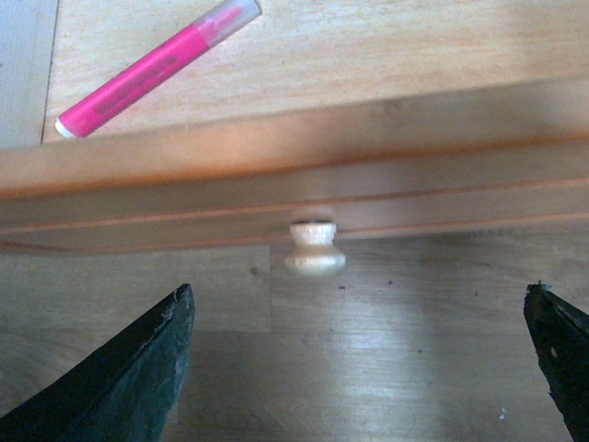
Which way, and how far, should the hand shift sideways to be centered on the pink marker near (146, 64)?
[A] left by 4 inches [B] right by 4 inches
[A]

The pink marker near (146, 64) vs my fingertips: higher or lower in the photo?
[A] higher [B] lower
[A]

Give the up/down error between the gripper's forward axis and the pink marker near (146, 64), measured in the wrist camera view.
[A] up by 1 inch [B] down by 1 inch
[A]

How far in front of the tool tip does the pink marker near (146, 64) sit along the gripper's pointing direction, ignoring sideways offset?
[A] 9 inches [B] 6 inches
[B]

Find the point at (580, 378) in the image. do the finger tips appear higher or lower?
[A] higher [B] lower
[A]

